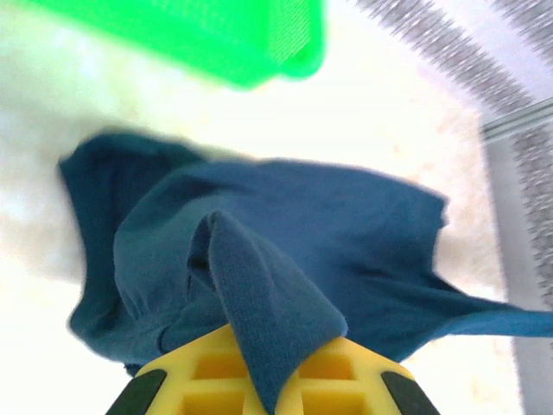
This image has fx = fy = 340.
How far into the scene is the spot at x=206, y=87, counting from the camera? Roughly 39.4 centimeters.
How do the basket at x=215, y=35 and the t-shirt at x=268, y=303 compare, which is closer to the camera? The t-shirt is closer.
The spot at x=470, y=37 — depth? That's 61.6 centimeters.
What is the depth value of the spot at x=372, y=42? 62.4 centimeters, roughly.
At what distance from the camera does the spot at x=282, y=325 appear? Looks like 7.3 centimeters.
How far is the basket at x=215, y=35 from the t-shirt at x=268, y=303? The distance is about 28.8 centimeters.
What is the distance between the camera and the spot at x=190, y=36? Its depth is about 30.4 centimeters.
